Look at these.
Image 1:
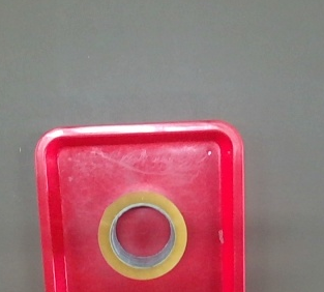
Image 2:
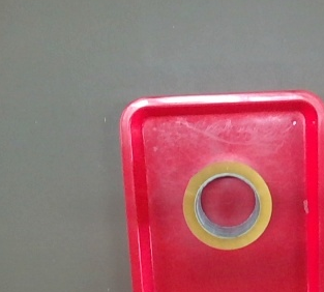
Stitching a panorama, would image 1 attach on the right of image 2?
yes
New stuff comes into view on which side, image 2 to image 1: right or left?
right
